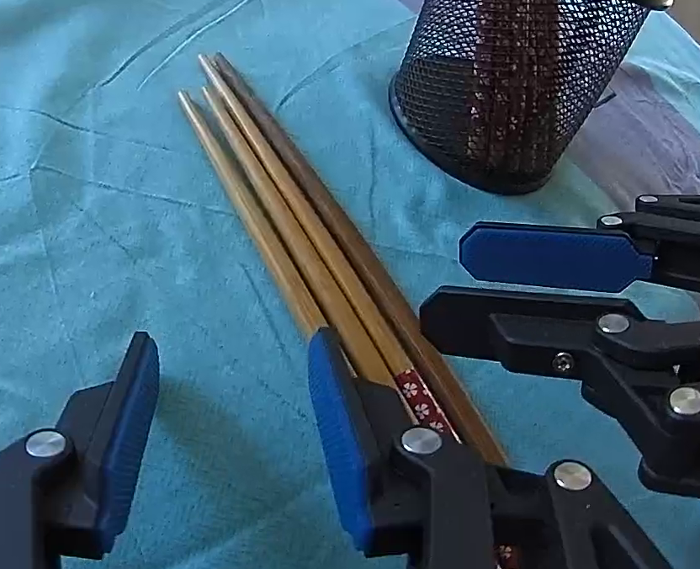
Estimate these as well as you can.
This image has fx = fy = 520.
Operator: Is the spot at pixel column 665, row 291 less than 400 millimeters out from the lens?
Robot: Yes
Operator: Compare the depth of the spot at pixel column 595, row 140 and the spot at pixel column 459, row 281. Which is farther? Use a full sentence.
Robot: In this photo, of the spot at pixel column 595, row 140 and the spot at pixel column 459, row 281, the more distant one is the spot at pixel column 595, row 140.
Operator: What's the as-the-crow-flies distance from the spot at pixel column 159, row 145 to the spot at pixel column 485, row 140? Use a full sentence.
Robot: The segment joining the spot at pixel column 159, row 145 and the spot at pixel column 485, row 140 has a length of 116 millimeters.
